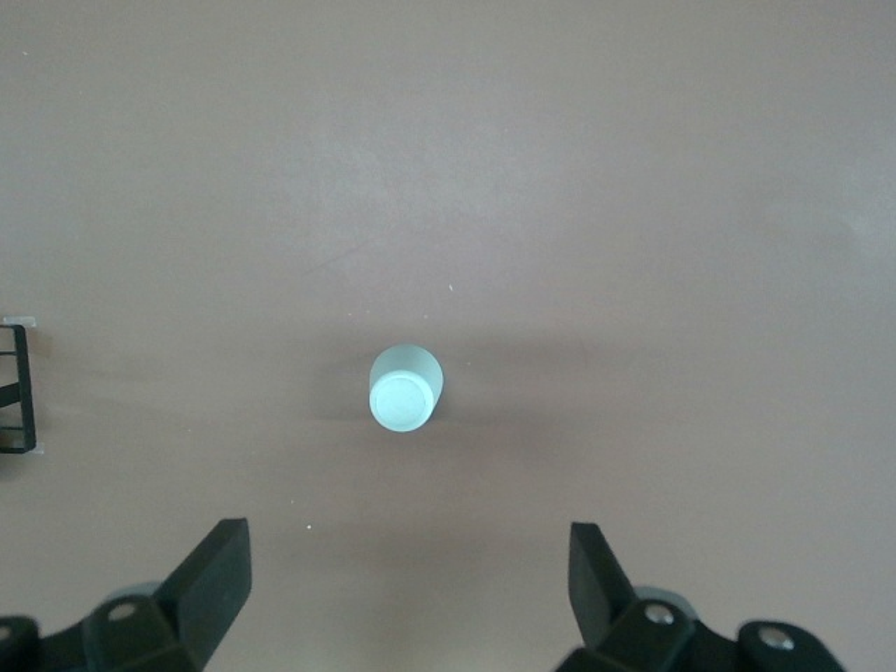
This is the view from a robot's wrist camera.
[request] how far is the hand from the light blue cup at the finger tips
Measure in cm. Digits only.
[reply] 31.3
